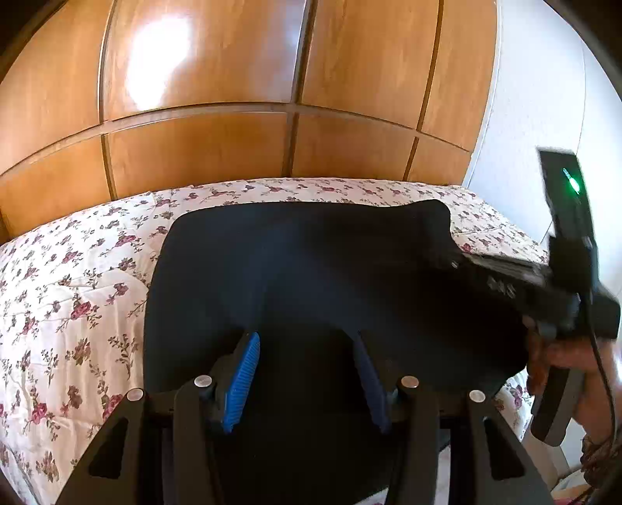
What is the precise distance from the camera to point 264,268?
16.7cm

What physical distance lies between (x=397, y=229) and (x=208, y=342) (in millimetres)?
182

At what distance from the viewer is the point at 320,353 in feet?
0.432

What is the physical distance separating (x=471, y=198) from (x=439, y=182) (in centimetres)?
14.4

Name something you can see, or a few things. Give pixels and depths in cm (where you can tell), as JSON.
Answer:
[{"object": "bed", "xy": [70, 295]}, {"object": "glossy wooden wardrobe", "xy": [233, 97], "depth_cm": 34.3}]

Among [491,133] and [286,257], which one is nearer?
[286,257]

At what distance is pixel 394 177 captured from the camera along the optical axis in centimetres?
63.3

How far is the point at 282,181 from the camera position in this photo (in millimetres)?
442

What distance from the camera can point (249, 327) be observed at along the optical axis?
0.138 m

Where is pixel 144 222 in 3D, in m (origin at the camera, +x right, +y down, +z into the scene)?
(-0.232, -0.066, 0.278)

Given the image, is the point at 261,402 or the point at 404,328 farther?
the point at 404,328

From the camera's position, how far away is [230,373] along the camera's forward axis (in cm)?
8.0

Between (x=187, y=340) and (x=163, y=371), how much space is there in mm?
25

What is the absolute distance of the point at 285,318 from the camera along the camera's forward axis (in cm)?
14.5

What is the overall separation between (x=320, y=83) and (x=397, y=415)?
21.07 inches

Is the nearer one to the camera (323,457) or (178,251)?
(323,457)

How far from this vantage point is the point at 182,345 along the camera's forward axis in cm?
12.2

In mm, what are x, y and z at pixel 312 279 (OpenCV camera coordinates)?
(4, 8, 167)
